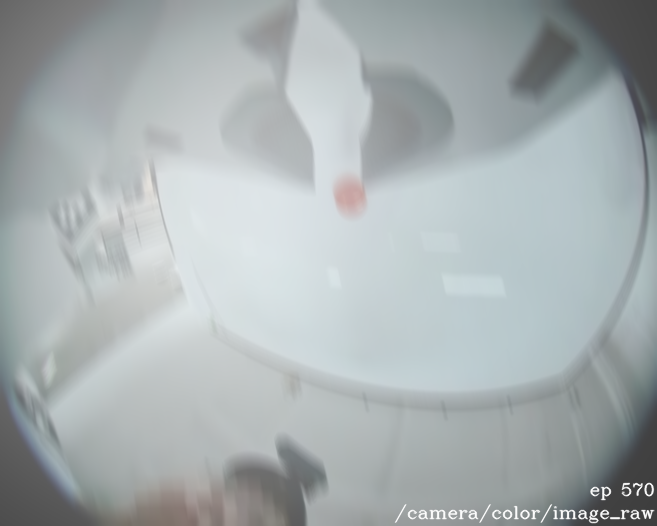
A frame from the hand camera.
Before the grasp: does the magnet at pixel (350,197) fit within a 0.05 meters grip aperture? yes
